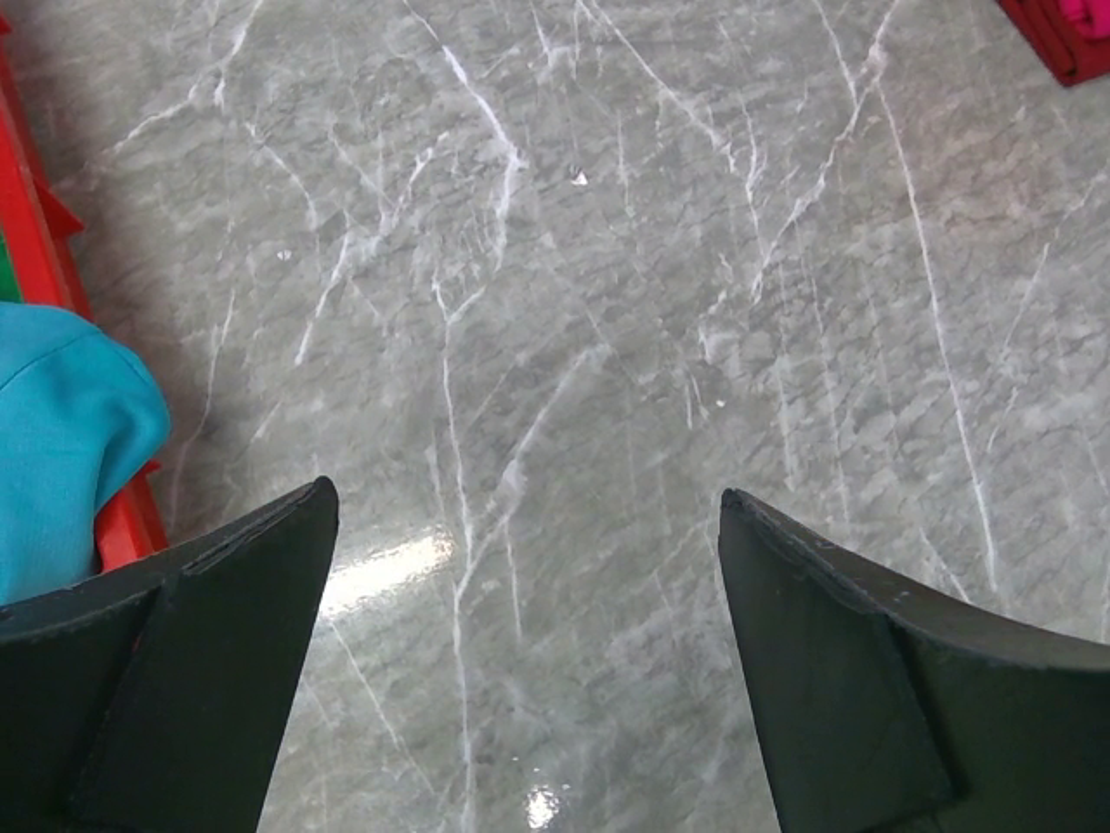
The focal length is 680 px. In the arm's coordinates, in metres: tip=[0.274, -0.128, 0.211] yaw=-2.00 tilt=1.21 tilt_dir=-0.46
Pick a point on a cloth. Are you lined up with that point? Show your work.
Cloth: pixel (82, 406)
Spot straight below the gripper: (507, 586)
Offset right in the picture ~ -0.162 m
Offset up in the picture ~ 0.053 m
Picture right, in the arm's axes = (cos(yaw), sin(yaw)) = (cos(-2.00), sin(-2.00)) = (-0.416, -0.909)
Picture up, in the arm's axes = (-sin(yaw), cos(yaw)) = (0.909, -0.416)
Move = offset right * picture right + offset up * picture up = -0.162 * (-0.416, -0.909) + 0.053 * (0.909, -0.416) = (0.116, 0.125) m
New position = tip + move = (0.274, -0.128) + (0.116, 0.125) = (0.390, -0.003) m
Distance to move = sqrt(0.116**2 + 0.125**2) = 0.171 m
Lined up (within 0.02 m)? 0.171 >= 0.02, so no
